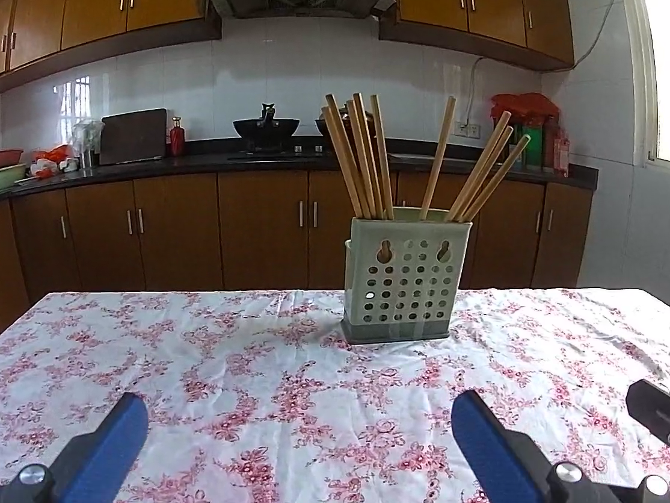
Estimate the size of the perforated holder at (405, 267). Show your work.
Real size ≈ 15.5 cm
Opposite edges: (404, 340), (410, 208)
Size in pixels = √((410 - 404)² + (340 - 208)²) = 132 px
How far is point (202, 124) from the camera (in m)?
1.86
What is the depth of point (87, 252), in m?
1.54
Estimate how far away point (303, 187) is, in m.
1.48
